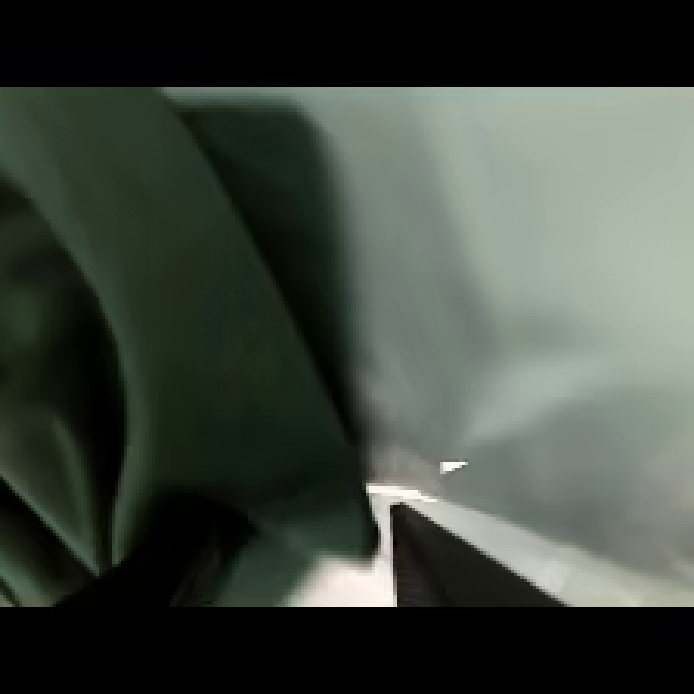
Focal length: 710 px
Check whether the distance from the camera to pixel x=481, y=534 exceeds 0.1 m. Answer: yes
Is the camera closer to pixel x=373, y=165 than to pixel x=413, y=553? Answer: yes
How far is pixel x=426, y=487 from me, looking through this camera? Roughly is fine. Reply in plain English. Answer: About 0.18 m.
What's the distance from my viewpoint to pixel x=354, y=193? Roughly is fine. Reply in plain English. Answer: Looks like 0.15 m.
